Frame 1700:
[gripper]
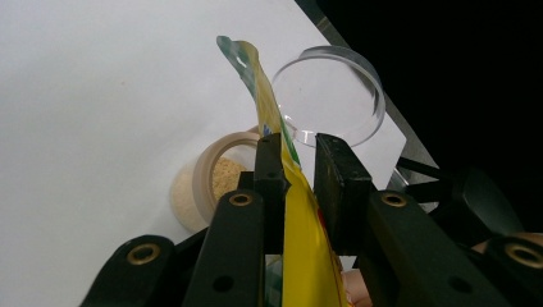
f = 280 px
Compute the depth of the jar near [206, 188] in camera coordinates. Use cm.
Its depth is about 19.0 centimetres.
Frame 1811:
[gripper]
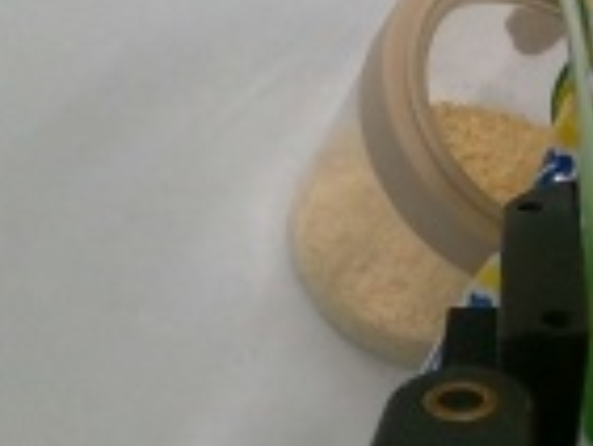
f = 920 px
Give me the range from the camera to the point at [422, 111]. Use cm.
Around 18.2 centimetres.
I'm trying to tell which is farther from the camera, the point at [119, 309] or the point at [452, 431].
The point at [119, 309], I'd say.
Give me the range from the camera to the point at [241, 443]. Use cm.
I'd estimate 24.5 centimetres.
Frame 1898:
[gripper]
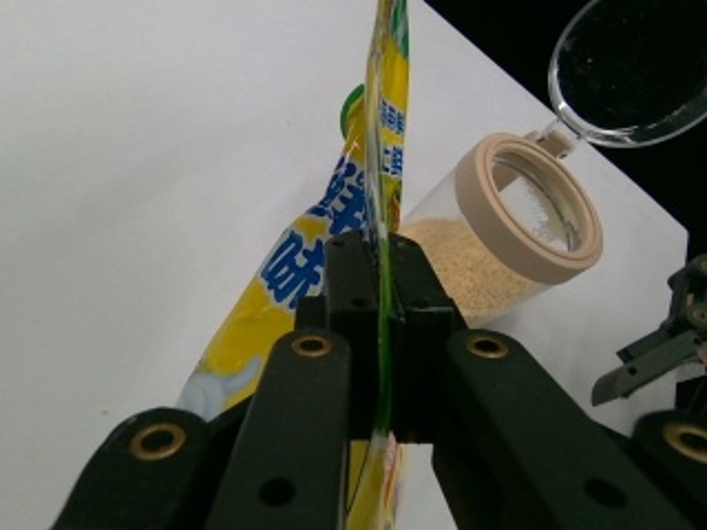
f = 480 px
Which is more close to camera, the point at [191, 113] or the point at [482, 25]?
The point at [191, 113], it seems.
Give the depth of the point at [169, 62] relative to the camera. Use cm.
It's about 29.0 centimetres away.
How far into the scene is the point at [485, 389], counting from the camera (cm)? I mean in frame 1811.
7.5 centimetres from the camera.
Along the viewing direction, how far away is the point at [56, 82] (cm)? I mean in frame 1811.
It's 27.0 centimetres away.
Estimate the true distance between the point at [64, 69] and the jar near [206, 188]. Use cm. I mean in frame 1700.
About 17.6 centimetres.
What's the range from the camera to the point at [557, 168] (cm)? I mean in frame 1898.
26.1 centimetres, roughly.
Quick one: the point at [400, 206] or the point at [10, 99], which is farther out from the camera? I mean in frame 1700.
The point at [10, 99] lies farther out.
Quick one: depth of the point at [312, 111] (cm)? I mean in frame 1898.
I'd estimate 33.1 centimetres.
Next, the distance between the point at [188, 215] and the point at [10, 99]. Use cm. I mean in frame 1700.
Around 17.0 centimetres.
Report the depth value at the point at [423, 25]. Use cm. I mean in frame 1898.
47.2 centimetres, roughly.
